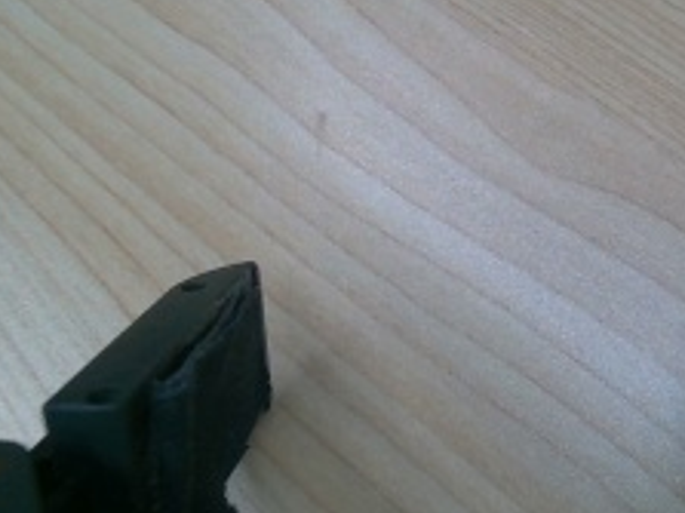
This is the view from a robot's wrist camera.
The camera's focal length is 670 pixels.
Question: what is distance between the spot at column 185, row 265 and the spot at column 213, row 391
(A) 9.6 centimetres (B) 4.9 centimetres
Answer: (B) 4.9 centimetres

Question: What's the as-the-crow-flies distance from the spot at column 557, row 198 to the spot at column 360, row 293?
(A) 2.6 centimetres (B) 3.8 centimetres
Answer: (B) 3.8 centimetres

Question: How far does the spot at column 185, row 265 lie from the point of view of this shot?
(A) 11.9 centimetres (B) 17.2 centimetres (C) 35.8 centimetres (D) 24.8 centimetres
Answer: (A) 11.9 centimetres

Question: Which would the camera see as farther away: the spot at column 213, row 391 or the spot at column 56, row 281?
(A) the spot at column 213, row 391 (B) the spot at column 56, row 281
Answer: (B) the spot at column 56, row 281

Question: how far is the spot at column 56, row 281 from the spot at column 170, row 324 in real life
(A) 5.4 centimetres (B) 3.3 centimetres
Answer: (A) 5.4 centimetres

